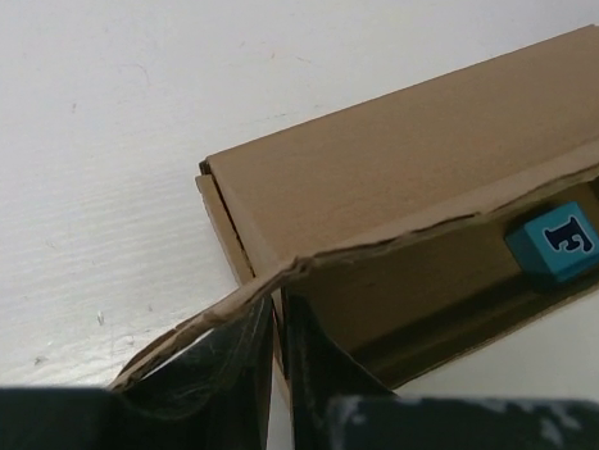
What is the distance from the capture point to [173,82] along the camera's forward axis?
24.4cm

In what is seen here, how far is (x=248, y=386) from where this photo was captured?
95 millimetres

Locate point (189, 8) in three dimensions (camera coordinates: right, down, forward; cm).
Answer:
(-5.6, -11.0, 25.9)

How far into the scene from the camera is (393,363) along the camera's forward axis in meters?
0.209

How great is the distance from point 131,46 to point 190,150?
0.210 feet

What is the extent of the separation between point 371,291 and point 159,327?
91 mm

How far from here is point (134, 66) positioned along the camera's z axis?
245 millimetres

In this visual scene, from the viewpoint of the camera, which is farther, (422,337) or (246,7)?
(246,7)

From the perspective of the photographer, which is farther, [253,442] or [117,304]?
[117,304]

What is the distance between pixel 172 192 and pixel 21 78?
0.094 metres

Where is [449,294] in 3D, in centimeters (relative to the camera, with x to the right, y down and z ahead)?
(6.6, 3.1, 22.0)

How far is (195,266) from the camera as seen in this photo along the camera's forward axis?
0.709ft

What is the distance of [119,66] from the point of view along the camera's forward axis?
0.245 metres

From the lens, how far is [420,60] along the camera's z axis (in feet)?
0.852

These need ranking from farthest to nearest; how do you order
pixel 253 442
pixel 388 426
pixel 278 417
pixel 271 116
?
pixel 271 116 → pixel 278 417 → pixel 253 442 → pixel 388 426

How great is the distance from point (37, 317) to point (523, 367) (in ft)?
0.679

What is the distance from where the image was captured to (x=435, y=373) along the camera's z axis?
210 millimetres
